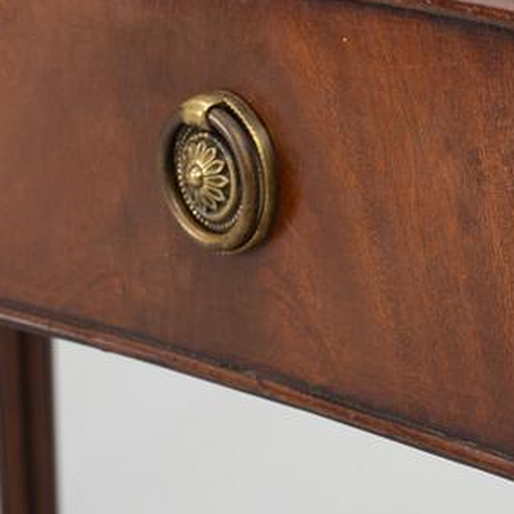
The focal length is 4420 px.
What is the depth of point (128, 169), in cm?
126.8
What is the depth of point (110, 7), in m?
1.250
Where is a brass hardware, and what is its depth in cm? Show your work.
Pixel: (219, 172)
Edges: (205, 95), (234, 250)
Apparent size = √((234 − 205)² + (250 − 95)²) = 158 px
Real size ≈ 4.4 cm
Depth = focal length × real size ÷ apparent size = 4420 × 4.4 ÷ 158 = 123.1 cm
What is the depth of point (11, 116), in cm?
129.6
